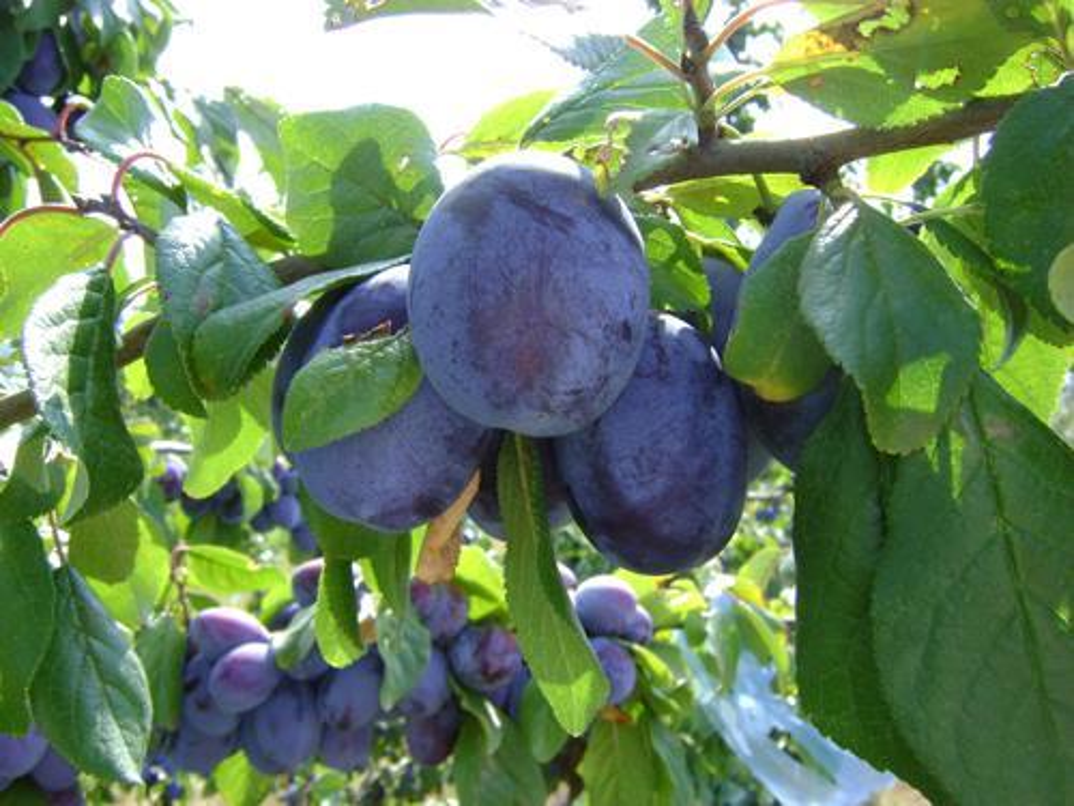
Measured from the camera, the brown branch located at [828, 147] is 32cm away.
Relative to the camera, the dark plum in shade located at [529, 295] sits at a depth of 28cm.
From where the picture was taken, pixel [875, 385] is about 27cm away.
The range from the camera to the cluster of plums located at [553, 372] is 28cm.
Relative to the camera, pixel [828, 33] sits at a depth of 31cm.
